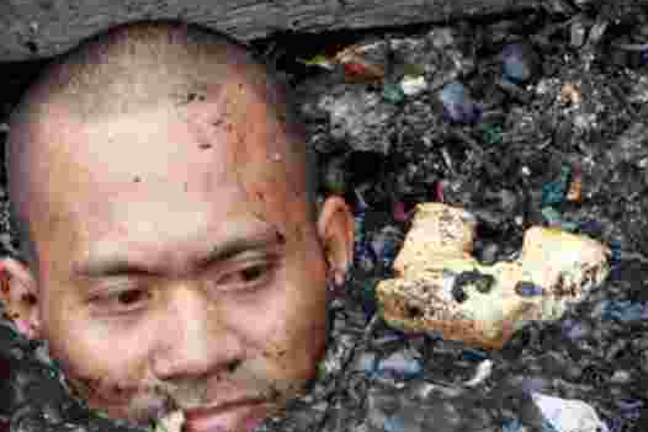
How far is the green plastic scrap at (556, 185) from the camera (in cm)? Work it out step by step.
Edges: (564, 163), (553, 207)
Physical size ≈ 16.6 cm
Apparent size = √((564 − 553)² + (207 − 163)²) = 45 px
Focal length ≈ 1540 px
Distance from the camera = focal length × physical size / apparent size = 1540 × 16.6 / 45 = 568.1 cm
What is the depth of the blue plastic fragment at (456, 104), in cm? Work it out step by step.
Edges: (441, 104), (480, 104)
Physical size ≈ 14.8 cm
Apparent size = 480 − 441 = 39 px
Distance from the camera = focal length × physical size / apparent size = 1540 × 14.8 / 39 = 584.4 cm
